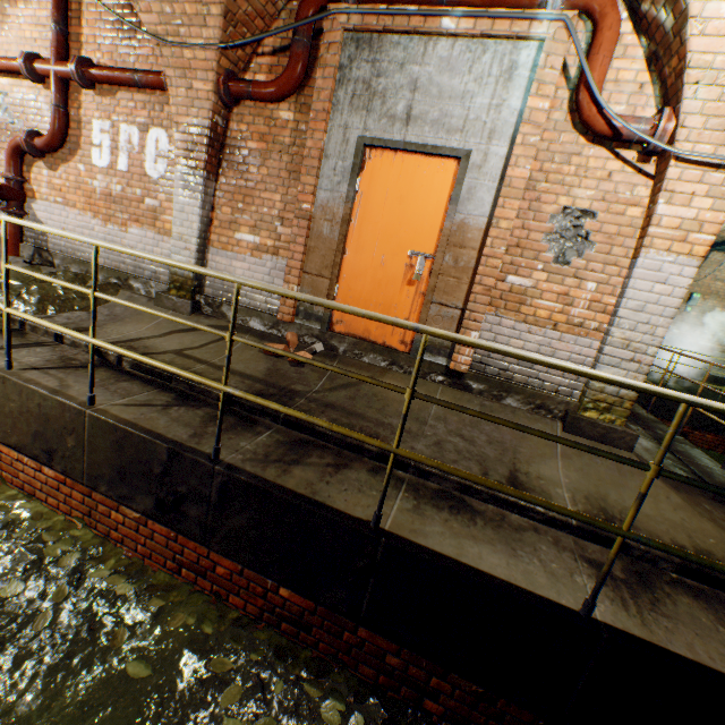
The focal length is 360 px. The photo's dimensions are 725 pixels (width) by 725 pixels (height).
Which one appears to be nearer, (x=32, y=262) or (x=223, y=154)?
(x=223, y=154)

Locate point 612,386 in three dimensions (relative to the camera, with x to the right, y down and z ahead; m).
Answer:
(2.46, 0.24, 3.58)

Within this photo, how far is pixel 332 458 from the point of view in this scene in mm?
3012

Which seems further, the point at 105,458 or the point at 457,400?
the point at 457,400

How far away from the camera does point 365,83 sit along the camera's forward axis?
3893 mm

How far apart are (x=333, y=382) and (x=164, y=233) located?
3398 millimetres

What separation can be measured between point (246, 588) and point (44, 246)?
6.49 meters

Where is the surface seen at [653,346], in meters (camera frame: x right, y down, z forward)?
(2.73, -0.15, 3.41)

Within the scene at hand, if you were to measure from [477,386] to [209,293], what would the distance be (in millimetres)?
3809

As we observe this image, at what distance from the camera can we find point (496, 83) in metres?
3.52

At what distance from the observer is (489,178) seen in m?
3.68

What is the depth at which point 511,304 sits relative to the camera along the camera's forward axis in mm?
3900

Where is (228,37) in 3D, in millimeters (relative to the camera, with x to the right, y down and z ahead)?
(-1475, -3567, 3984)

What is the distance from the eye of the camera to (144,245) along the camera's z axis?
5305 mm

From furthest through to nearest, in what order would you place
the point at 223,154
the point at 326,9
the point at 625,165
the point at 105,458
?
the point at 223,154
the point at 326,9
the point at 625,165
the point at 105,458

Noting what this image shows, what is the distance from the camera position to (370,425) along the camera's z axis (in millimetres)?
3490

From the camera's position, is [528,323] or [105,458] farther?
[528,323]

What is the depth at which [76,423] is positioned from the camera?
2.96m

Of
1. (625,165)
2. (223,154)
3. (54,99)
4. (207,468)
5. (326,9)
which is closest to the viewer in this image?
(207,468)

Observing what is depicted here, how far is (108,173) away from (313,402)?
15.7 ft

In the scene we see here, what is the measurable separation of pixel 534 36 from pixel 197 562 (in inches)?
213

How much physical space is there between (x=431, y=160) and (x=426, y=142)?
18 centimetres

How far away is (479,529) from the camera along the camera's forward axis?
2.53 m
